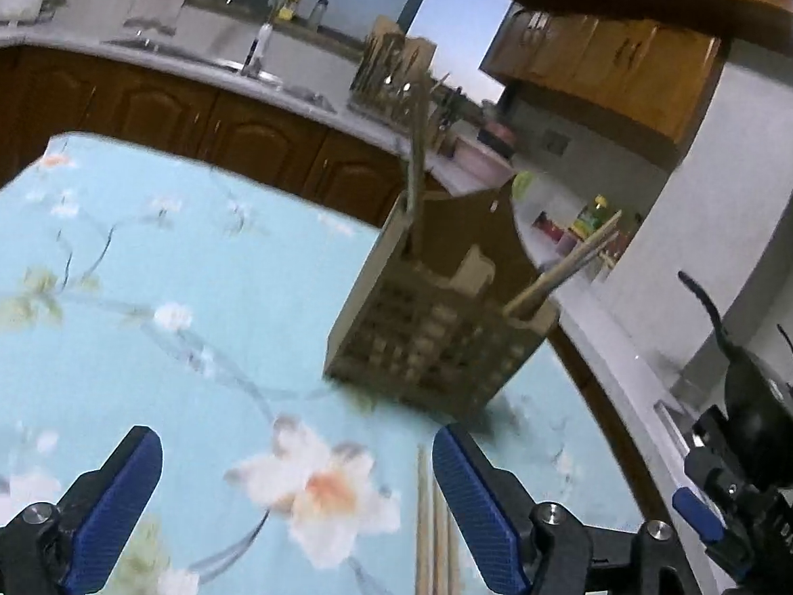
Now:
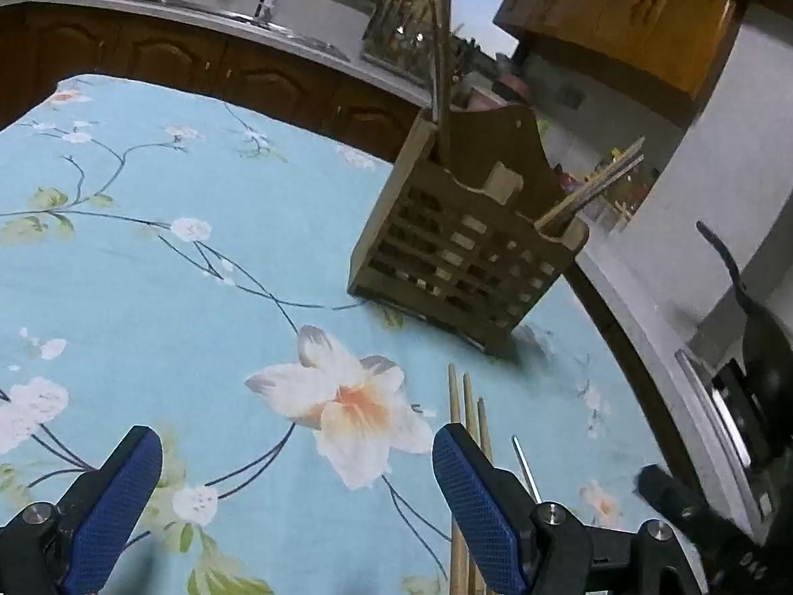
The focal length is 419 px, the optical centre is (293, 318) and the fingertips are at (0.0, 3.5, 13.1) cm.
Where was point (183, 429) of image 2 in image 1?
[166, 518]
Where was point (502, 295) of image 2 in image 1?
[473, 375]
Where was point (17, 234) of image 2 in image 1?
[9, 320]
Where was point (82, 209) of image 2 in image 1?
[70, 294]
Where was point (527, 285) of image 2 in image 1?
[498, 366]
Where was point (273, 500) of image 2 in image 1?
[248, 582]
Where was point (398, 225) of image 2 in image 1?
[371, 318]
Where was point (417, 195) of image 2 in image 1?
[390, 289]
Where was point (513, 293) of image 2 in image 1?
[485, 373]
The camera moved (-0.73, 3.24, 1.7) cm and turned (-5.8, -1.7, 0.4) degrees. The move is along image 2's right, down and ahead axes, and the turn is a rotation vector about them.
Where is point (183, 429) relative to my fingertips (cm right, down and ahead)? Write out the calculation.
Same point in image 1: (166, 518)
Lens distortion: too large to triangulate
Depth: about 18.7 cm
Right of the camera: about -5.2 cm
Down from the camera: about 5.2 cm
From the fingertips = (right, down, depth) - fingertips = (-5.2, 5.2, 18.7) - (0.0, 3.5, 13.1) = (-5.2, 1.7, 5.6) cm
If I closed now, would that point be between the fingertips? no
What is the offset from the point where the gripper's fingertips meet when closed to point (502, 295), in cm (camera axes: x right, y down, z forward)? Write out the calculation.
Same point in image 1: (473, 375)
Lens distortion: too large to triangulate
Depth: about 29.7 cm
Right of the camera: about 16.3 cm
Down from the camera: about -1.8 cm
From the fingertips = (right, down, depth) - fingertips = (16.3, -1.8, 29.7) - (0.0, 3.5, 13.1) = (16.3, -5.3, 16.6) cm
If I closed now, would that point be between the fingertips? no
